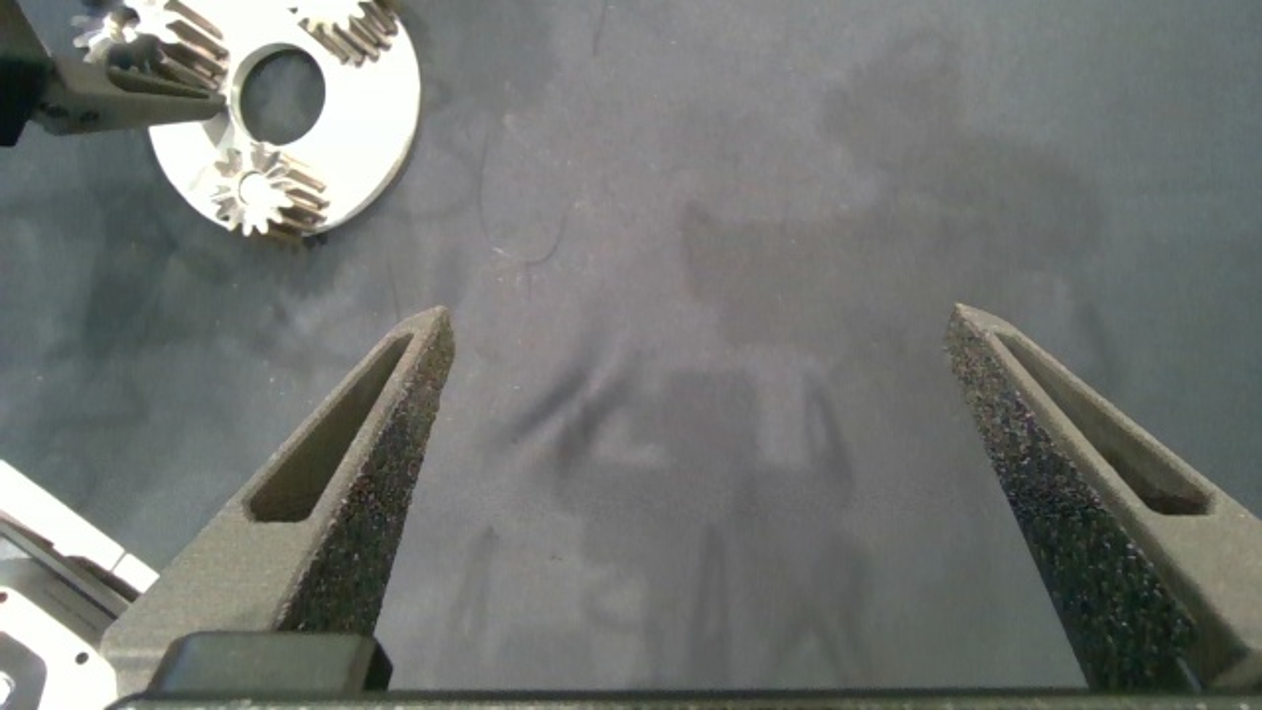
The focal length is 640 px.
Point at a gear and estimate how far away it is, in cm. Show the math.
Position in the image: (269, 204)
Opposite edges: (216, 182), (325, 201)
Span in pixels = √((325 − 216)² + (201 − 182)²) = 111 px
Physical span ≈ 5.3 cm
Depth = focal length × physical span ÷ span in pixels = 640 × 5.3 ÷ 111 = 30.6 cm
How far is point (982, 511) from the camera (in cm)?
27.8
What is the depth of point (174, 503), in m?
0.320
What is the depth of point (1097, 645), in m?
0.082
